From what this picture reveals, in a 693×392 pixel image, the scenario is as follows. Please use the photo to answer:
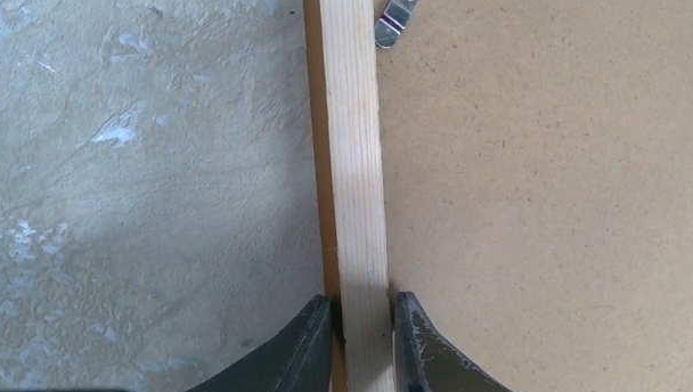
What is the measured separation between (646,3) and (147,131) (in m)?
0.177

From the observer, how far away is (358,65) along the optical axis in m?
0.135

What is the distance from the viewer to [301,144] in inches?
5.89

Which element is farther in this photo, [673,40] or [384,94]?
[673,40]

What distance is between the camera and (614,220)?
18.0 cm

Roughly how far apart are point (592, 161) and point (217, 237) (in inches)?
5.29

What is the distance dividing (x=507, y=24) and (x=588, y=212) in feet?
0.246

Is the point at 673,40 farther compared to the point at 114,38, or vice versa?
the point at 673,40

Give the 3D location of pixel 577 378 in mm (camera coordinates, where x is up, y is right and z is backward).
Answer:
(-72, 91, -182)

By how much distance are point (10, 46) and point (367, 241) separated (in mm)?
103

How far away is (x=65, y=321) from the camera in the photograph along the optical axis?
0.136 m

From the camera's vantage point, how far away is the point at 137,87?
13.8cm

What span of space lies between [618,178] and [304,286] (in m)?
0.124

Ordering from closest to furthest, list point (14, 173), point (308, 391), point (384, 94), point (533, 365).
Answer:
point (308, 391), point (14, 173), point (384, 94), point (533, 365)

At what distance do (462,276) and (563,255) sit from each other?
0.043 m

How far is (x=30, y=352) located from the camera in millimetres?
135

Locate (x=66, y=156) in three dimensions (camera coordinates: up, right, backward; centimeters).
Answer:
(1.0, -7.2, -13.4)

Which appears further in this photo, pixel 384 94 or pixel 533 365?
pixel 533 365

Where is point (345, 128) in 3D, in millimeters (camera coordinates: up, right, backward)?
(18, 0, -136)

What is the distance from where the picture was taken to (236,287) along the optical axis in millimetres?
147

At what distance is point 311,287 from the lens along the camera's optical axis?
0.153 m

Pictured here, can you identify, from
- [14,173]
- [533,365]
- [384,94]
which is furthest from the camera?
[533,365]

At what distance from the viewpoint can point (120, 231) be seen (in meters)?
0.139
